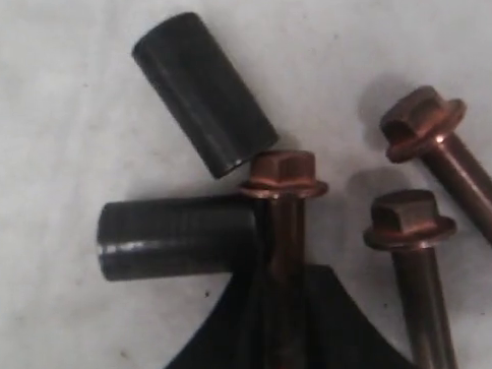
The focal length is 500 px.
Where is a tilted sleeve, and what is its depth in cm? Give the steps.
Pixel: (204, 91)
Endpoints: (158, 25), (249, 159)
Size in the image = √((249 − 158)² + (159 − 25)²) = 162 px
Actual size ≈ 3.2 cm
Distance from the camera = focal length × actual size ÷ size in the image = 500 × 3.2 ÷ 162 = 9.9 cm
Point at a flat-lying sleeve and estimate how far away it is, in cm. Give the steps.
Pixel: (177, 236)
Endpoints: (97, 242), (256, 231)
Size in the image = √((256 − 97)² + (242 − 231)²) = 159 px
Actual size ≈ 3.2 cm
Distance from the camera = focal length × actual size ÷ size in the image = 500 × 3.2 ÷ 159 = 10.1 cm
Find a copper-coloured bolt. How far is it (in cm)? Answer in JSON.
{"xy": [283, 176], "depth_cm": 10.1}
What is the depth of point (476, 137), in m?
0.118
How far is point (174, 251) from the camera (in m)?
0.101
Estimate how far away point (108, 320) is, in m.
0.114
